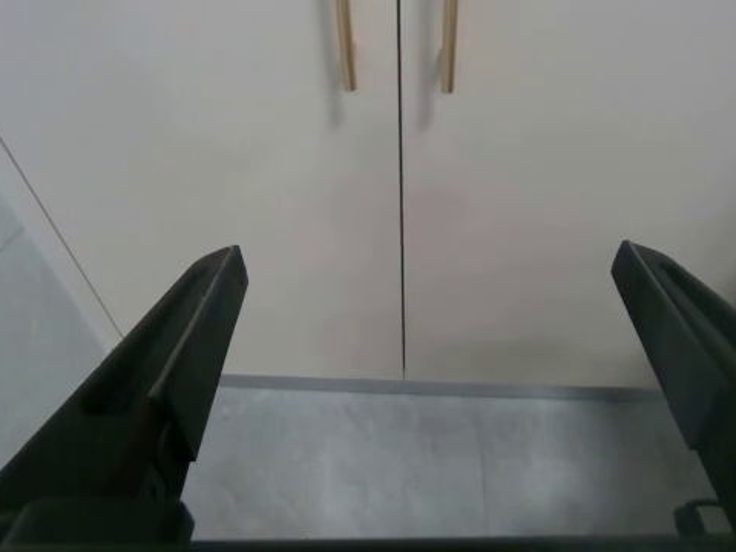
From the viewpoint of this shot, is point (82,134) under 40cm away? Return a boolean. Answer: false
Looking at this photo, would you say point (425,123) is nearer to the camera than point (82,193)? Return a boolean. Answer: true
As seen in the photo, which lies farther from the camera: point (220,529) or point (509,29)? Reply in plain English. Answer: Point (220,529) is more distant.
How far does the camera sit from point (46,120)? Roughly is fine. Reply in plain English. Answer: 51cm, roughly.
